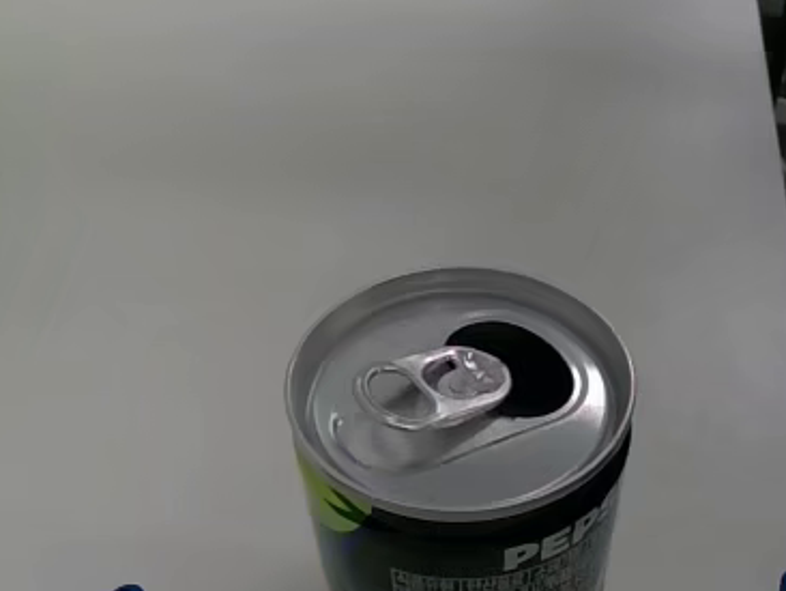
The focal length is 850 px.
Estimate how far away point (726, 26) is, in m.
0.48
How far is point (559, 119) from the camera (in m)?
0.40
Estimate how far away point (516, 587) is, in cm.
12.2
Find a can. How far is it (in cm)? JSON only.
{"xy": [462, 478], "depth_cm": 11.5}
